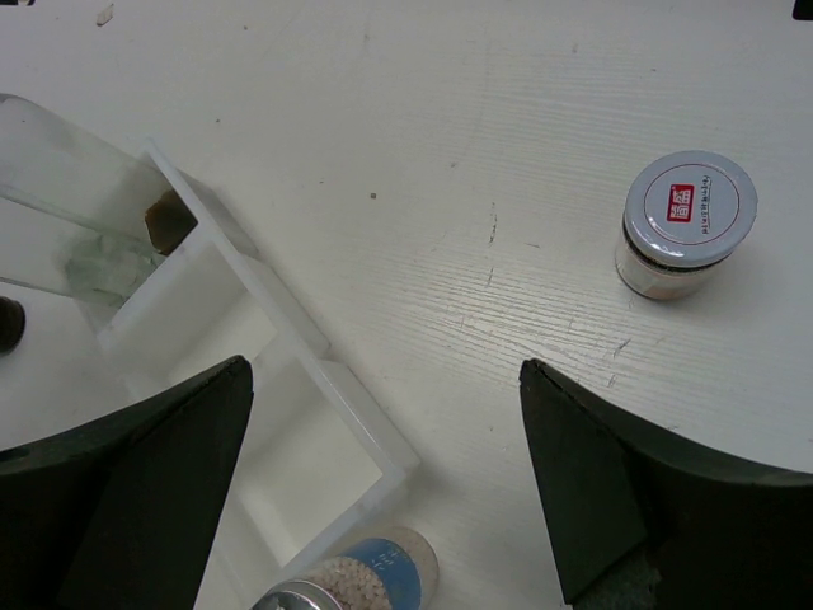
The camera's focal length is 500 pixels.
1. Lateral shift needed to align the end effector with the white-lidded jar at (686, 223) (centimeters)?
Right: 15.0 centimeters.
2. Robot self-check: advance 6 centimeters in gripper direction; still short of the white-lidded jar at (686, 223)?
Yes.
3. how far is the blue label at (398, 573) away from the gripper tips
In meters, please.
Approx. 0.208 meters.
